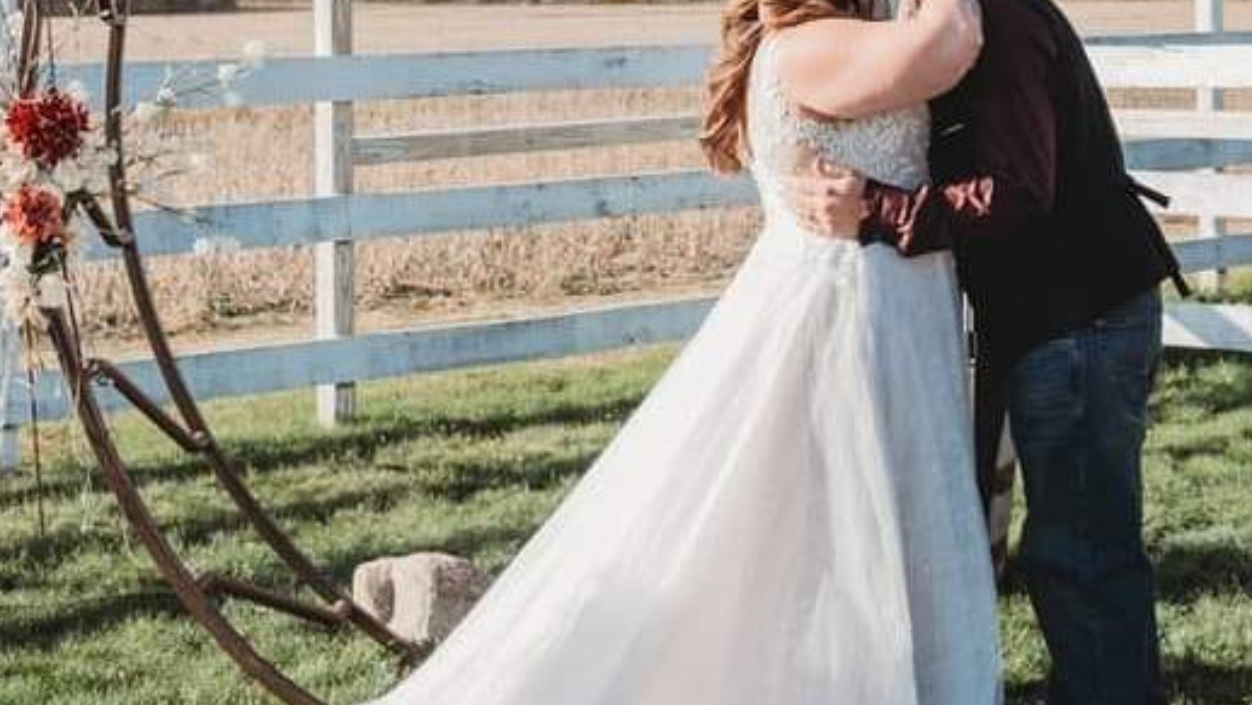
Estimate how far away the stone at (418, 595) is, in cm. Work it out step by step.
Edge pixels: (358, 565), (447, 635)
Real size ≈ 28.4 cm
Size in pixels = √((447 − 358)² + (635 − 565)²) = 113 px
Focal length ≈ 2240 px
Distance from the camera = focal length × real size ÷ size in pixels = 2240 × 28.4 ÷ 113 = 563.0 cm
